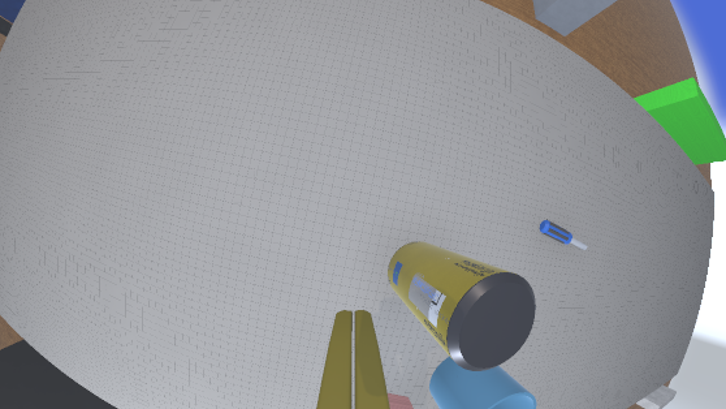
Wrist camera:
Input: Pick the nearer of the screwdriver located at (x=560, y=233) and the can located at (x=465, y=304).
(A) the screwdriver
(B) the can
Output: (B)
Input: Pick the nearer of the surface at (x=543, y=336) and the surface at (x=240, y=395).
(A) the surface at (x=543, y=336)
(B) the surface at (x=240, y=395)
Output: (B)
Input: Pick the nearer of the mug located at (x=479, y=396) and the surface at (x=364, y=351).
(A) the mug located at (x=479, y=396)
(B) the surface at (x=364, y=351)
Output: (B)
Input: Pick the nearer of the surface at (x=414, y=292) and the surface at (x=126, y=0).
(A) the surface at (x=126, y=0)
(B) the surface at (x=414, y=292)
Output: (B)
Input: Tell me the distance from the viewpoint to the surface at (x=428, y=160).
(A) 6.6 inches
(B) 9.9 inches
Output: (B)
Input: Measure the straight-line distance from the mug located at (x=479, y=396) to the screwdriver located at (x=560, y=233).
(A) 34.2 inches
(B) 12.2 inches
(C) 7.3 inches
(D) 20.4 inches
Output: (C)
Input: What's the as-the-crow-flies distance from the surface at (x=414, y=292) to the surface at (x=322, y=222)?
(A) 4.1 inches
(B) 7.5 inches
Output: (A)
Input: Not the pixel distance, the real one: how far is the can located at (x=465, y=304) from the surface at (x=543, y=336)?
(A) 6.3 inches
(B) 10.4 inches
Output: (B)
